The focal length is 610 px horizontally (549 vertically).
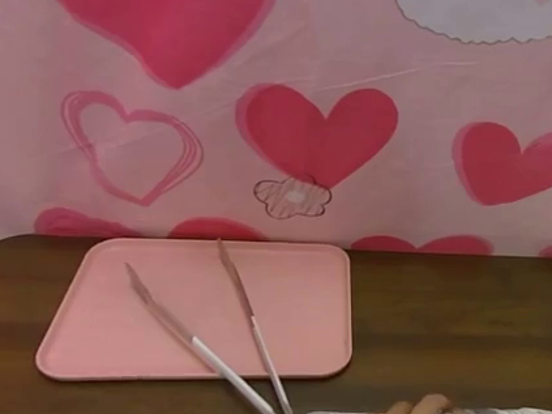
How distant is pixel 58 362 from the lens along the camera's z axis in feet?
2.123

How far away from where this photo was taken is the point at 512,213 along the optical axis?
0.717 metres

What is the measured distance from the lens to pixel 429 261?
790 millimetres

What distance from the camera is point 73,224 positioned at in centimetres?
80.6

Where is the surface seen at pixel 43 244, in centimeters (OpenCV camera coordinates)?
(-27.5, 5.3, 83.9)

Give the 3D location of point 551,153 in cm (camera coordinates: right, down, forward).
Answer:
(29.6, -6.7, 62.3)

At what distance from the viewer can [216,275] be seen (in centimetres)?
73.5

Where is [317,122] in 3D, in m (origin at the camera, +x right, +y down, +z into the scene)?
(0.043, -0.094, 0.630)

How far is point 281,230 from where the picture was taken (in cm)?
77.4

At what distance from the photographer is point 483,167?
0.656 m

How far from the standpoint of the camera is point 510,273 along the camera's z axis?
0.764m

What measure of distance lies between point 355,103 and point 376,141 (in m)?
0.054

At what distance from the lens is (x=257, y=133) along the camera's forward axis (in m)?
0.655

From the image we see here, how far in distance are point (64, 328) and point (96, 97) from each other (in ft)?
0.853
